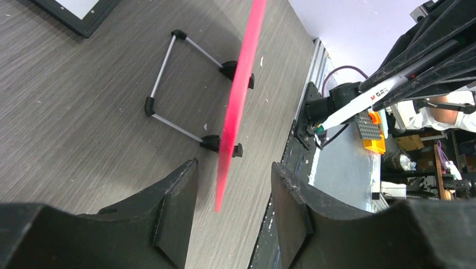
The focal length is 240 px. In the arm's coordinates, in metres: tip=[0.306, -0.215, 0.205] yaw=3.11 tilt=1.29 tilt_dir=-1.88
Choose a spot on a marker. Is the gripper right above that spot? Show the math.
Marker: at (375, 93)
Spot straight below the gripper: (123, 187)
Error right in the picture: about 0.074 m
Error up in the picture: about 0.050 m
Picture right, in the arm's axes = (cos(yaw), sin(yaw)) = (cos(3.11), sin(3.11)) = (-1.000, 0.032)
Picture up, in the arm's axes = (-sin(yaw), cos(yaw)) = (-0.032, -1.000)
Move = error right * picture right + error up * picture up = 0.074 * (-1.000, 0.032) + 0.050 * (-0.032, -1.000) = (-0.076, -0.048) m
Goal = tip + move = (0.306, -0.215) + (-0.076, -0.048) = (0.230, -0.263) m
Length of the move = sqrt((-0.076)^2 + (-0.048)^2) = 0.090 m
Lined up (within 0.02 m)? 0.090 >= 0.02, so no
